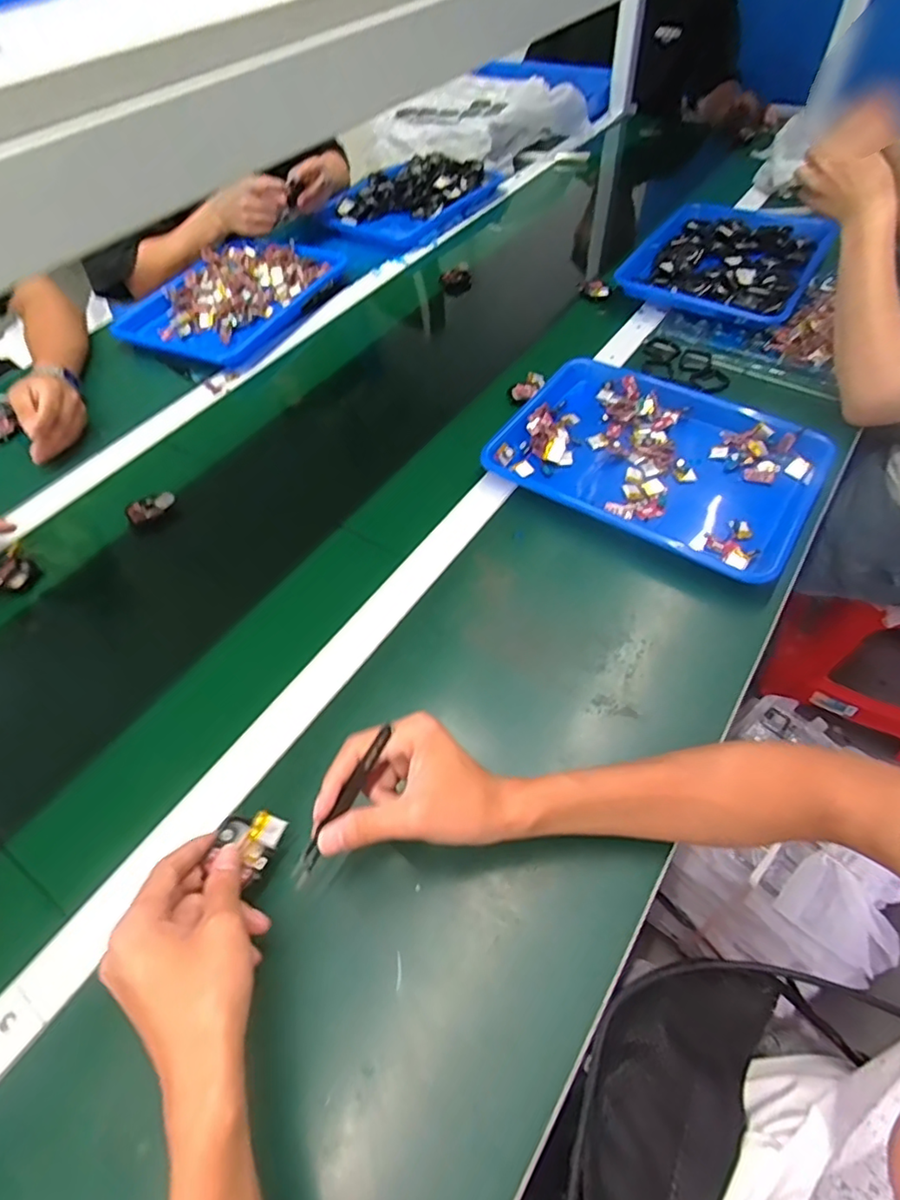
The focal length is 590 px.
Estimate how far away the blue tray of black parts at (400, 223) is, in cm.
112.1
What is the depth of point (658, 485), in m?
0.650
